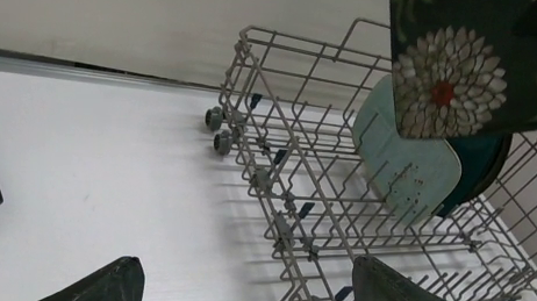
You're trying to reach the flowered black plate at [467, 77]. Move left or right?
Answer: right
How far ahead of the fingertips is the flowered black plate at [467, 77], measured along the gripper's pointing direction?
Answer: approx. 33.0 centimetres
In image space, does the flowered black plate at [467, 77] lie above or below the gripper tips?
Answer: above
